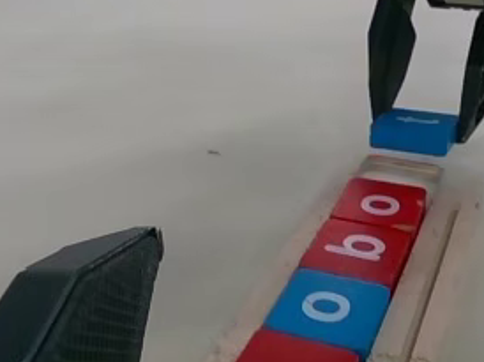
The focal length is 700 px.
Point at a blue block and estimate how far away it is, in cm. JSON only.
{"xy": [325, 308], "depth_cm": 19.7}
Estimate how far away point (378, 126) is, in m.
0.290
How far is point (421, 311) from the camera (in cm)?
20.5
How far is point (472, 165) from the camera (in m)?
0.285
